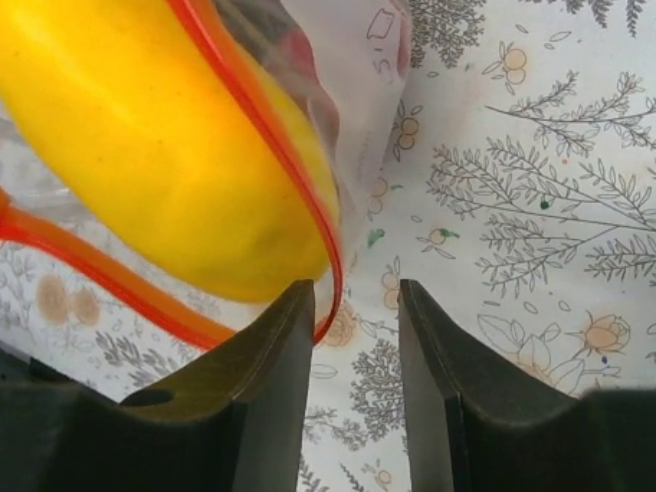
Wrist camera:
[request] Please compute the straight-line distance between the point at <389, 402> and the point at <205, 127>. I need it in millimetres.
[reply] About 221 millimetres.
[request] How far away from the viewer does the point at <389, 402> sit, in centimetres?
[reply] It's 31.3 centimetres away.
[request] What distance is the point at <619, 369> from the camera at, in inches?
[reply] Roughly 9.8 inches from the viewpoint.
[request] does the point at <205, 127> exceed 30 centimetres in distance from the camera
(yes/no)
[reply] No
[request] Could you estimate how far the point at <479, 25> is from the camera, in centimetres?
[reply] The point at <479, 25> sits about 26.4 centimetres away.
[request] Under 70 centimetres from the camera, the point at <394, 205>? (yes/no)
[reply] Yes
